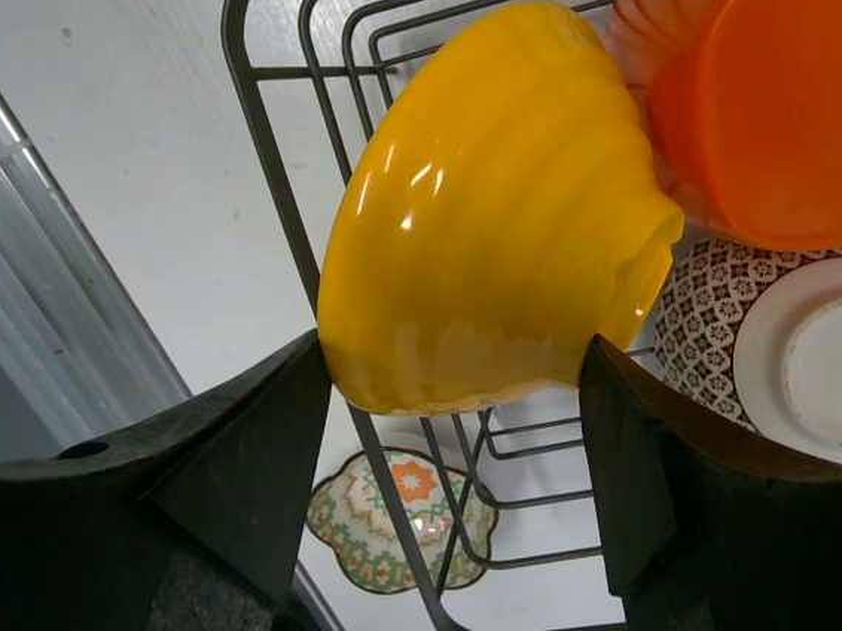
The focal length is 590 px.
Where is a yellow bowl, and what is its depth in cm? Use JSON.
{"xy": [493, 201], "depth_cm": 12.3}
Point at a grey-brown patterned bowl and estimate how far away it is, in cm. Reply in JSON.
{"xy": [716, 326], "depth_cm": 21.8}
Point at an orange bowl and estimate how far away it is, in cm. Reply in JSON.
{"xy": [790, 82], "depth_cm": 15.1}
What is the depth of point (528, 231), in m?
0.13
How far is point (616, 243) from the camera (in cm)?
13.3
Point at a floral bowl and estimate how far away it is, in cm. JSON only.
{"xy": [377, 530], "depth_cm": 33.2}
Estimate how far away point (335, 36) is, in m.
0.25
